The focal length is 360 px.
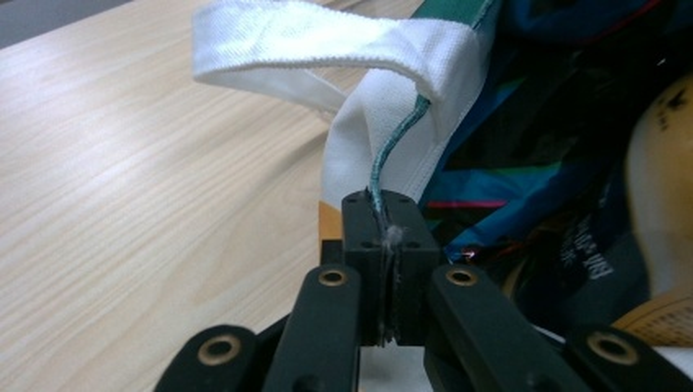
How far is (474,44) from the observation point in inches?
3.40

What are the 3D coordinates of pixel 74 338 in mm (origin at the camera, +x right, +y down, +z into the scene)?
(-134, 70, 173)

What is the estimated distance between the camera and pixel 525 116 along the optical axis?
0.364ft

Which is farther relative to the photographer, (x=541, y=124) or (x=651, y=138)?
(x=541, y=124)

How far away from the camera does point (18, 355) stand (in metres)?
0.169

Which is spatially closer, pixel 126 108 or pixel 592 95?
pixel 592 95

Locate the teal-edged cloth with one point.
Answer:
(384, 164)

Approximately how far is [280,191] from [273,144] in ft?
0.140

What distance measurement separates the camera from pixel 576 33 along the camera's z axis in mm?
93

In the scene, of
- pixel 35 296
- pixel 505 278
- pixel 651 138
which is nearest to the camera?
pixel 651 138

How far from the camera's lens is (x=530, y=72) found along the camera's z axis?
107 mm

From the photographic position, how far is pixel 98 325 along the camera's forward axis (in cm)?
17.6

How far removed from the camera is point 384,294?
0.274 ft

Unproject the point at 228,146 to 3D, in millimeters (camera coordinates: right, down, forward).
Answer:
(-83, -35, 249)

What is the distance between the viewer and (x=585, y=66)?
97 millimetres

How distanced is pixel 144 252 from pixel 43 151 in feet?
0.432

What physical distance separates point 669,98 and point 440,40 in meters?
0.051

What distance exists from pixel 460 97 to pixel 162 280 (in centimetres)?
17.3
